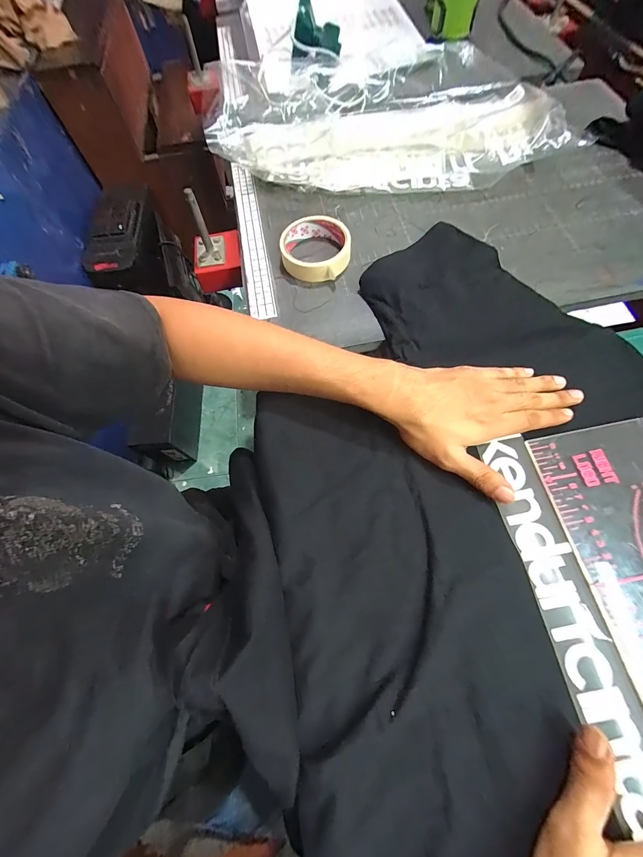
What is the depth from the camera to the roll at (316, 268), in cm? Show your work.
Opposite edges: (279, 249), (351, 249)
Real size parallel to the image plane ≈ 9.2 cm
Apparent size = 351 − 279 = 72 px
Focal length ≈ 320 px
Distance = focal length × real size ÷ apparent size = 320 × 9.2 ÷ 72 = 40.9 cm
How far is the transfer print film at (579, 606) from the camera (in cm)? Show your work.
Opposite edges: (625, 420), (623, 837)
Real size parallel to the image plane ≈ 34.0 cm
Apparent size = √((625 − 623)² + (837 − 420)²) = 417 px
Distance = focal length × real size ÷ apparent size = 320 × 34.0 ÷ 417 = 26.1 cm
